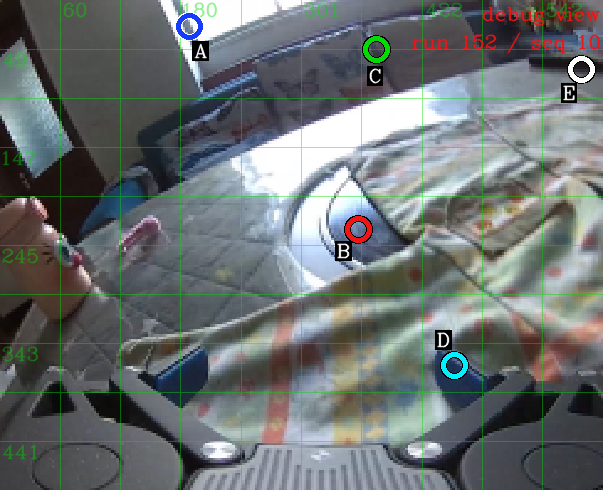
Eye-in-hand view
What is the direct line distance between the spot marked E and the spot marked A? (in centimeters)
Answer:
approximately 257.0 centimetres
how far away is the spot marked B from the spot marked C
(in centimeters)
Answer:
approximately 174.0 centimetres
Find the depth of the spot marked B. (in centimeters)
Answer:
approximately 28.3 centimetres
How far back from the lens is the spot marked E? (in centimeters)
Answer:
approximately 43.6 centimetres
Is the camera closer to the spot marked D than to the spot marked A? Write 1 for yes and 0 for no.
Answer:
1
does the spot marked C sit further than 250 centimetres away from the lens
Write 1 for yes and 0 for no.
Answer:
0
